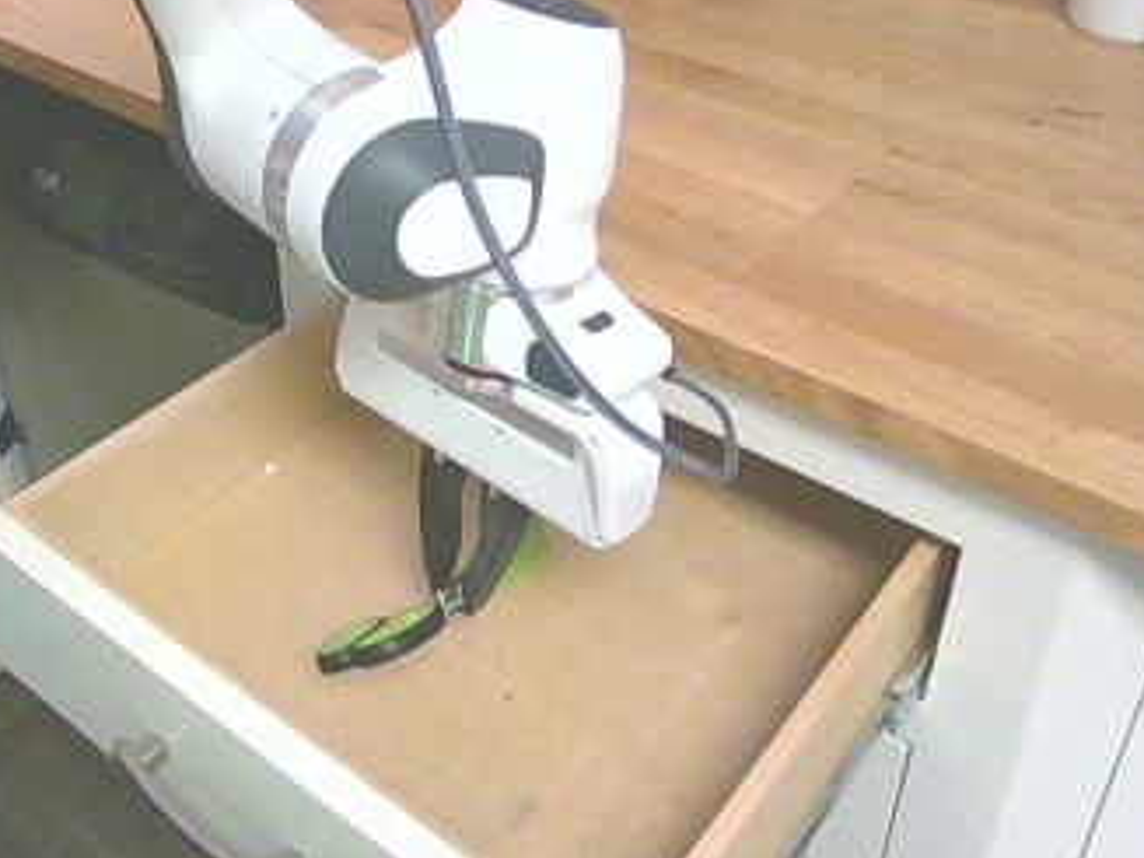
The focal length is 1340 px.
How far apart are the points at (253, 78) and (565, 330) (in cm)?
18.5
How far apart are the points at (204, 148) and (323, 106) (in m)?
0.08
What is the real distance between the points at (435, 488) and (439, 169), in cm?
25.5
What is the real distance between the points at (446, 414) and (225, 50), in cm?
22.6
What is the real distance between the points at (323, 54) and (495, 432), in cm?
21.5
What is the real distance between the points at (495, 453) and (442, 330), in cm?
7.8
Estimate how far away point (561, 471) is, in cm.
66.1
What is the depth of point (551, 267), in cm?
63.2
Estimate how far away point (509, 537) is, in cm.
73.0
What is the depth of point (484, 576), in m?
0.73
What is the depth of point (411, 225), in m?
0.55
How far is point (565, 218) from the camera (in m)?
0.62
